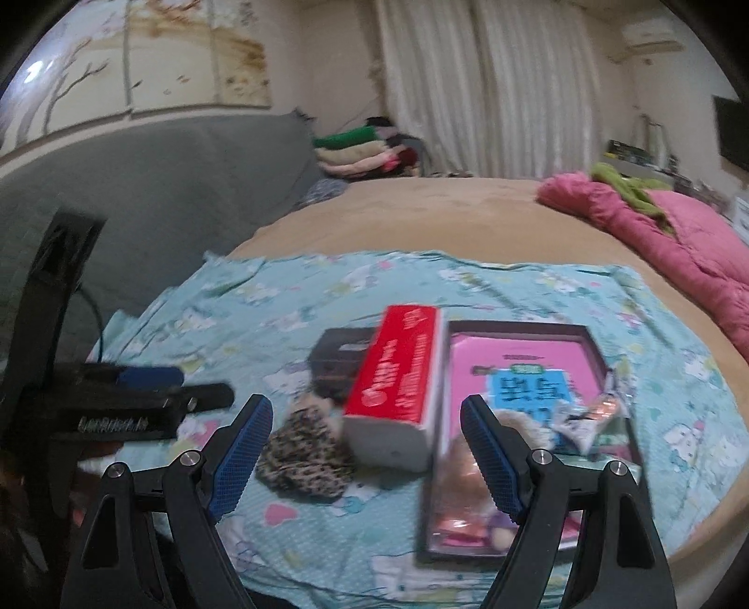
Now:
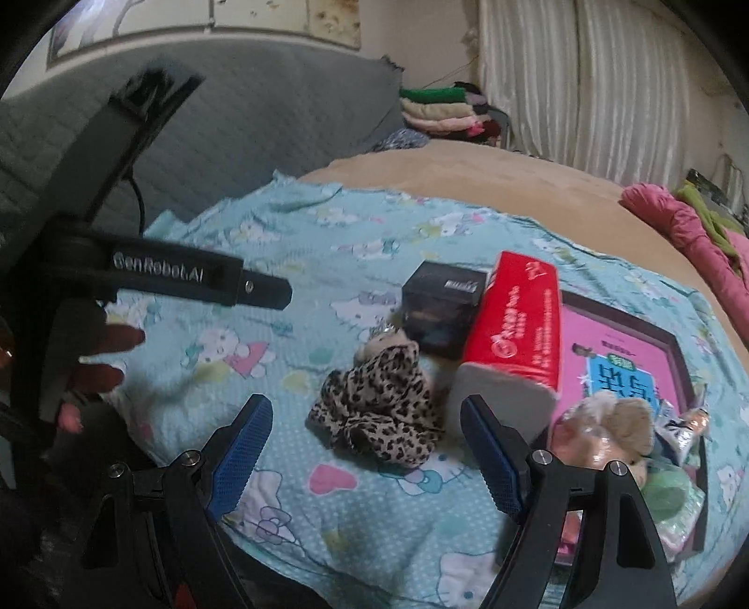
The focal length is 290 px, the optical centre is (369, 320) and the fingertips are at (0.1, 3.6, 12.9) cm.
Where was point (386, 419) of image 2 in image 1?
[305, 464]
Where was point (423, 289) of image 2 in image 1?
[321, 357]
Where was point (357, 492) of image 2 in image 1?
[299, 520]
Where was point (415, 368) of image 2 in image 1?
[318, 423]
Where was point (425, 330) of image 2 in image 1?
[337, 387]
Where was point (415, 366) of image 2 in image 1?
[317, 422]
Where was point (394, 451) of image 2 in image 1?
[314, 486]
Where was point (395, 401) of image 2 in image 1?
[309, 450]
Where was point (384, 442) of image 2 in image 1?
[304, 481]
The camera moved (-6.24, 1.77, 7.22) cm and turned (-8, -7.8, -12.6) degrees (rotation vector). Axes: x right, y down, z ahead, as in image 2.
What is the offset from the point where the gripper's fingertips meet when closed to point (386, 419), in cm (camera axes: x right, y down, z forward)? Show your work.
In image 1: (305, 464)
Lens distortion: too large to triangulate
Estimated depth ≈ 20.1 cm
Right of the camera ≈ 1.3 cm
Down from the camera ≈ 7.1 cm
From the fingertips = (right, down, depth) − fingertips = (1.3, 7.1, 20.1) − (0.1, 3.6, 12.9) = (1.2, 3.5, 7.2) cm
Would closing now pinch that exact spot? no
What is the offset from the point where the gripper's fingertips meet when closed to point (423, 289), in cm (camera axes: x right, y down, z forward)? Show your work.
In image 1: (321, 357)
Lens distortion: small
Corrected for the turn = (321, 357) rotated by (8, 7.8, 12.6) degrees = (358, 310)
Disparity in x = 358 − 423 = -65 px
Pixels from centre = 358 − 369 = -11 px
Depth = (focal length × move right − pixels from centre × move ahead) ÷ disparity = (290 × (-6.24) − (-11) × 7.22) ÷ (-65) = (-1809.6 − (-79.42)) ÷ (-65) = -1730.18 ÷ (-65) = 26.6 cm
Right of the camera = (x − centre x) × depth ÷ focal length = (423 − 369) × 26.6 ÷ 290 = 5.0 cm
Down from the camera = (y − centre y) × depth ÷ focal length = (289 − 320) × 26.6 ÷ 290 = -2.8 cm
From the fingertips = (right, down, depth) − fingertips = (5.0, -2.8, 26.6) − (0.1, 3.6, 12.9) = (4.9, -6.4, 13.7) cm
Would closing now pinch that exact spot? no
